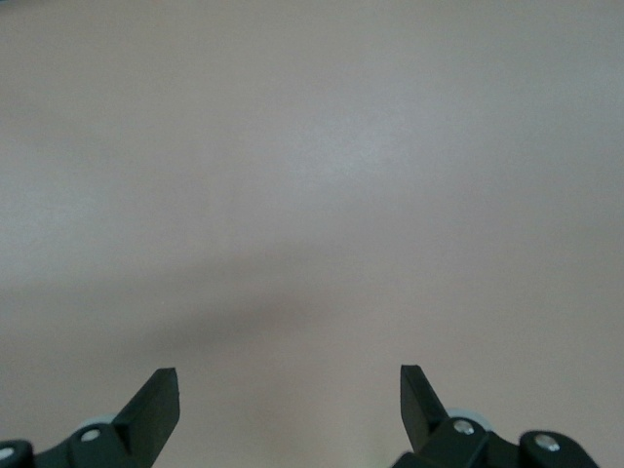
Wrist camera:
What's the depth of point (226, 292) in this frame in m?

0.635 meters

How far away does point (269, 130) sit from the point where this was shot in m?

0.603 meters

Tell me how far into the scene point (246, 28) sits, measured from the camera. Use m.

0.584 meters

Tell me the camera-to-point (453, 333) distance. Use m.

0.644 meters

